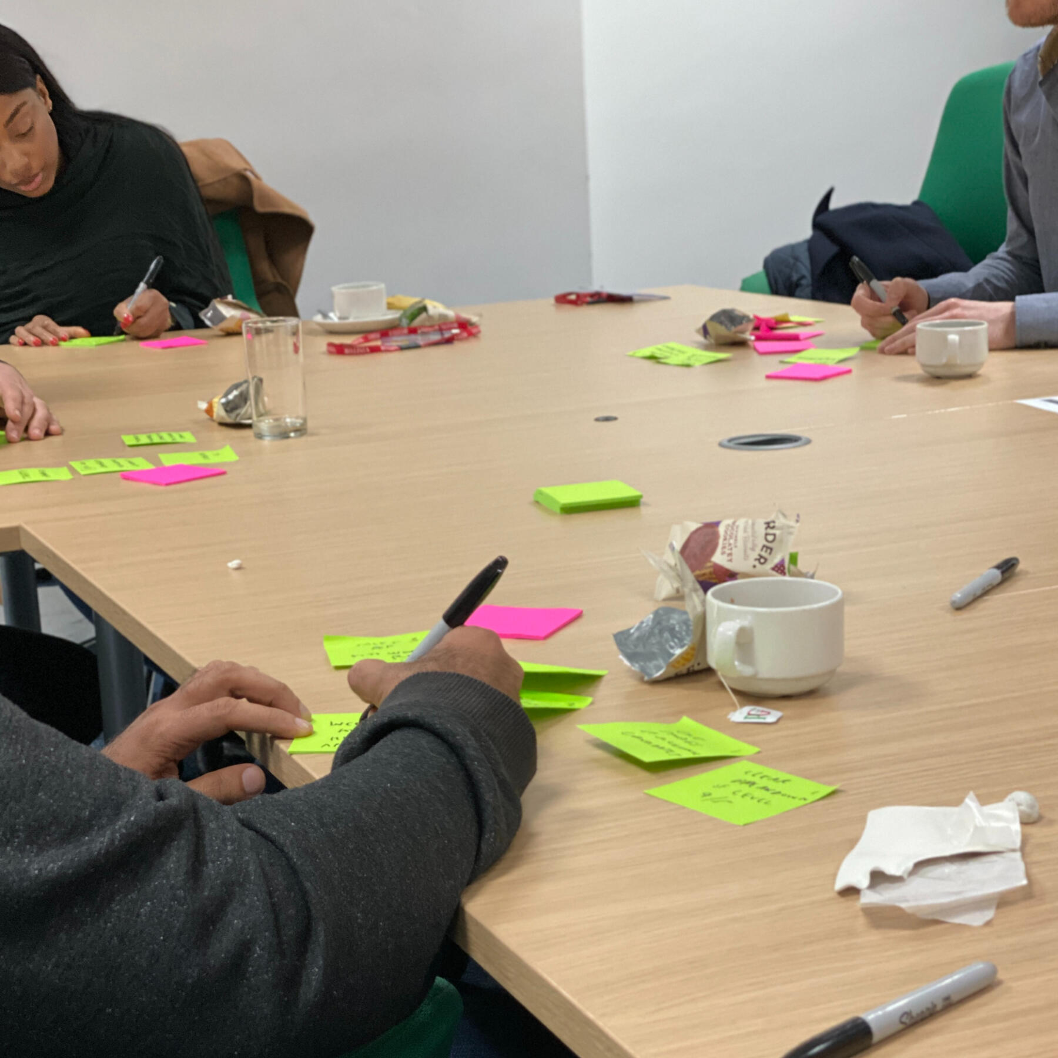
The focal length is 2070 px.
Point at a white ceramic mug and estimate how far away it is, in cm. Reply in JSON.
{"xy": [774, 634], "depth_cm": 124.2}
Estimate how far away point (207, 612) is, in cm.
147.7
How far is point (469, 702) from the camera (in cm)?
116.6
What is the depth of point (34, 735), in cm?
99.2
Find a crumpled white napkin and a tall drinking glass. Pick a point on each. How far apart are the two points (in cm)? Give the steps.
Crumpled white napkin: pixel (937, 860), depth: about 104.8 cm
Tall drinking glass: pixel (275, 377), depth: about 218.2 cm
Gap across the image: about 57.6 cm
Depth gap = 218.2 - 104.8 = 113.4 cm
Distance = sqrt(gap across the image^2 + depth gap^2) = sqrt(57.6^2 + 113.4^2) = 127.2 cm
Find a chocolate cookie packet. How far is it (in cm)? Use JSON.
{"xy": [726, 551], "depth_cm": 137.8}
